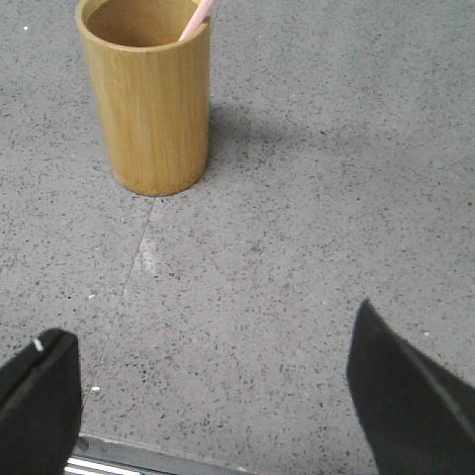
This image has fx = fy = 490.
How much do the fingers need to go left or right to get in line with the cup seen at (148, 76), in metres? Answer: Left by 0.036 metres
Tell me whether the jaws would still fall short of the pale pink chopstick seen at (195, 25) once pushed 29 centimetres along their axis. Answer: No
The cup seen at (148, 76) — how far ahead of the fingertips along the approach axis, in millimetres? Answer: Approximately 203 millimetres
